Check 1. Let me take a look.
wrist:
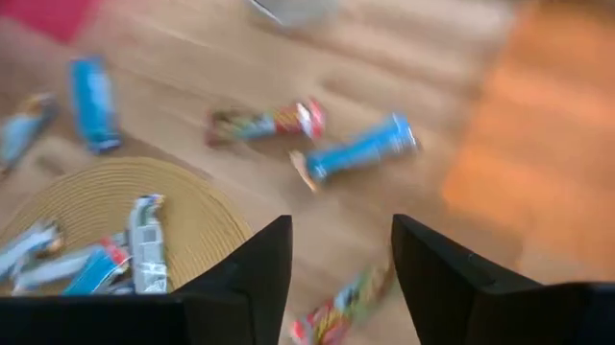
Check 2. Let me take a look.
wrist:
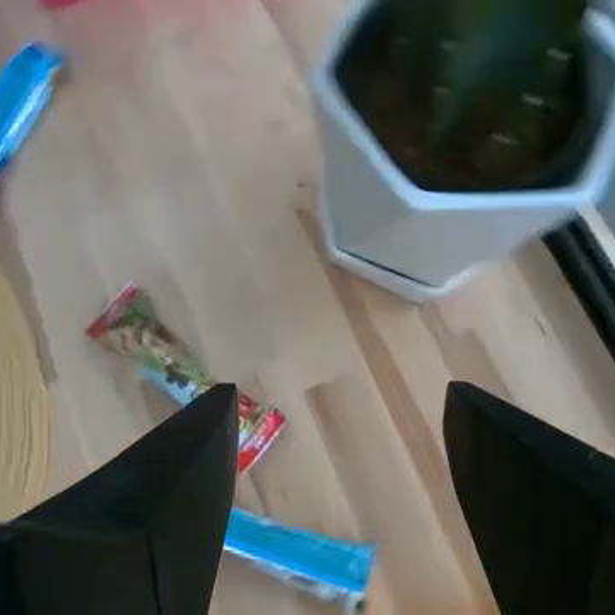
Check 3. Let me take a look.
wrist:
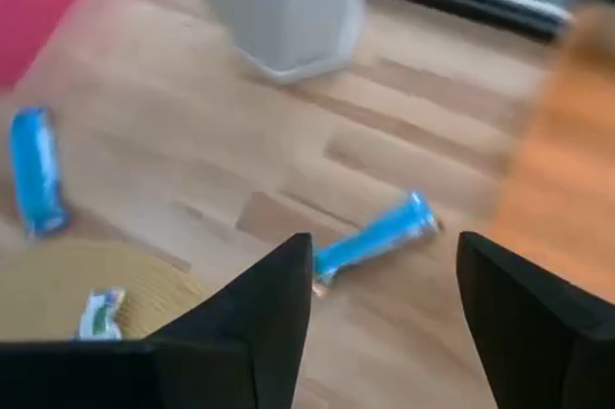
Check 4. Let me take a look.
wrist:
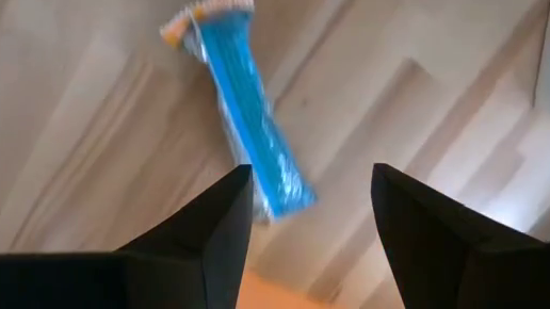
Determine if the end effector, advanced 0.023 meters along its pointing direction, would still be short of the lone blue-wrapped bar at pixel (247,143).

yes

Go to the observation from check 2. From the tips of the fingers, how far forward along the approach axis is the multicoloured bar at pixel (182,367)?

0.195 meters

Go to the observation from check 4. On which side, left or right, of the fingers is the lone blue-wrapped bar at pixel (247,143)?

left

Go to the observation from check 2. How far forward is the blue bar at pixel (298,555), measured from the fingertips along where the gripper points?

0.129 meters

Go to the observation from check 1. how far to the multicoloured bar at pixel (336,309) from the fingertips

0.213 meters

